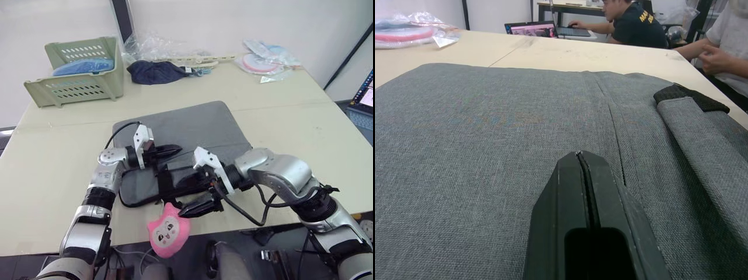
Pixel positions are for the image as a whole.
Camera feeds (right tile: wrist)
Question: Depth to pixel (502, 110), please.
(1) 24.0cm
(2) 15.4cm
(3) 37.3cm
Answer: 2

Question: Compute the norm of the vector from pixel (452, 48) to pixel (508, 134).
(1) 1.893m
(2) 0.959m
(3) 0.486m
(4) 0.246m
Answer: 3

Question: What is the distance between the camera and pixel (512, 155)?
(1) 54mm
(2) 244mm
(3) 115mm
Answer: 3

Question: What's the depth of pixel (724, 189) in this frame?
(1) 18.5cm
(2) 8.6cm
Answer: 2

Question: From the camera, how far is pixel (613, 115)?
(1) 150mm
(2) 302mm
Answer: 1

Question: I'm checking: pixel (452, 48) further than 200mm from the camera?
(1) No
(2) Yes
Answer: 2

